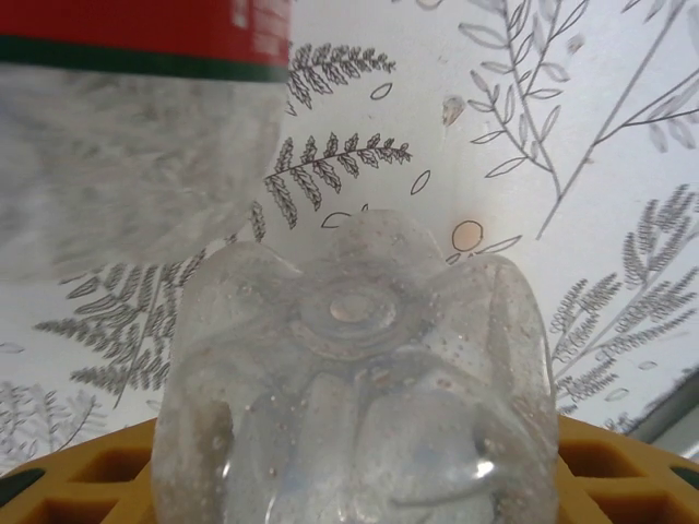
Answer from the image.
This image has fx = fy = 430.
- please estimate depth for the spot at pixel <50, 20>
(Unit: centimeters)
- 8.7 cm.
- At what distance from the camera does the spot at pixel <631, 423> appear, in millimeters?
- 141 mm.
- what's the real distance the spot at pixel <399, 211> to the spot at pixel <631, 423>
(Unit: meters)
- 0.110 m.
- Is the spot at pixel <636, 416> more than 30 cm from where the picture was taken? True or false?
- False.
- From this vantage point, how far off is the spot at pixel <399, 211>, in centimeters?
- 10.7 cm.
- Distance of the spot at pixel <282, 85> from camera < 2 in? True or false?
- False.
